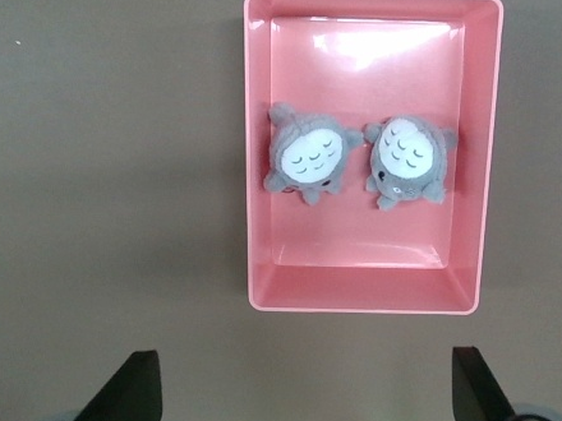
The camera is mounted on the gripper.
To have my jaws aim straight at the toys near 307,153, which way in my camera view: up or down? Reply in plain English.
Up in the wrist-cam view.
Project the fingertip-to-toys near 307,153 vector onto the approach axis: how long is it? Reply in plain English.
357 millimetres in the pointing direction.
